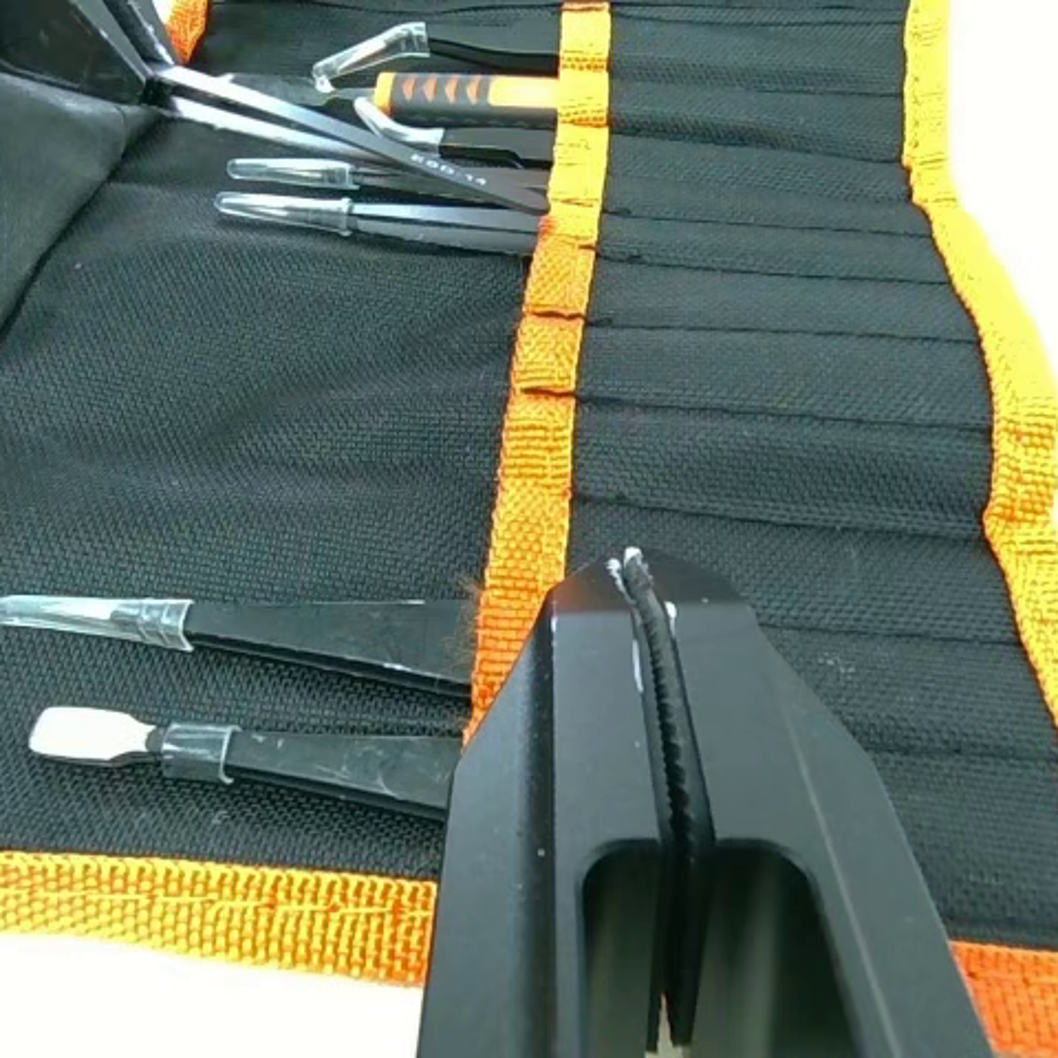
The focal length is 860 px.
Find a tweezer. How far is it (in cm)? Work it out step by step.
Pixel: (501, 49)
Edge pixels: (321, 60), (558, 42)
Size in the image = sqrt((558 - 321)^2 + (60 - 42)^2) = 238 px
Real size ≈ 5.2 cm
Distance from the camera = focal length * real size / size in the image = 860 * 5.2 / 238 = 18.8 cm
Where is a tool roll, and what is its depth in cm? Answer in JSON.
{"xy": [113, 391], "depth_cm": 12.9}
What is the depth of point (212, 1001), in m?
0.084
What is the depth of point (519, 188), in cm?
16.0
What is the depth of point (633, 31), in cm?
18.8
